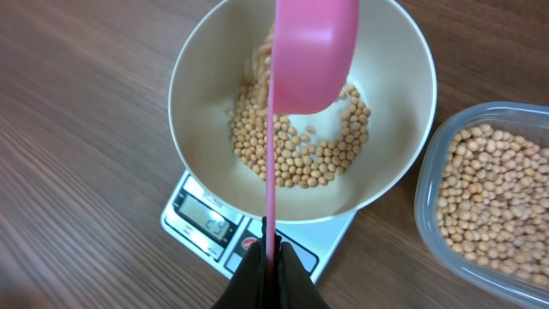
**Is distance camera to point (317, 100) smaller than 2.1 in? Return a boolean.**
false

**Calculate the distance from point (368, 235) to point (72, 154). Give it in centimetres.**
33.4 cm

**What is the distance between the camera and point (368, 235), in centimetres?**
24.3 cm

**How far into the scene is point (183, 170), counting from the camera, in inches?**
11.4 in

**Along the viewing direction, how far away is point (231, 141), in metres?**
0.233 m

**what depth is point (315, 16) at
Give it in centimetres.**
10.9 cm

